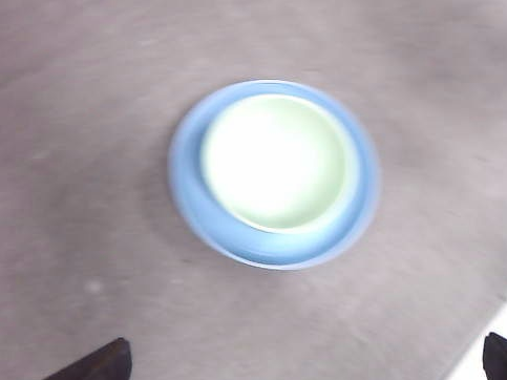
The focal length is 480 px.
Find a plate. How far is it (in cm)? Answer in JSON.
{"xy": [188, 197], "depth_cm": 45.4}
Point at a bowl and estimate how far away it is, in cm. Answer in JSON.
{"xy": [278, 161], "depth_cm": 49.8}
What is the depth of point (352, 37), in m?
0.564
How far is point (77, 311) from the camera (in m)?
0.419
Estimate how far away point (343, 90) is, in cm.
54.1
